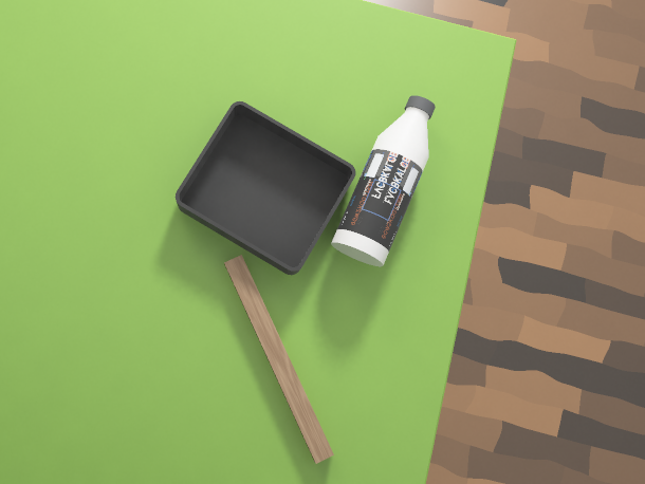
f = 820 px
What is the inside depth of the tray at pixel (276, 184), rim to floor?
about 3.4 cm
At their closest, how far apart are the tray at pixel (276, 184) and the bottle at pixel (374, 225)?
about 0.5 cm
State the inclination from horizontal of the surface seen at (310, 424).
about 0 degrees
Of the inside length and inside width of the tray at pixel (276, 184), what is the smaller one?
about 12.2 cm
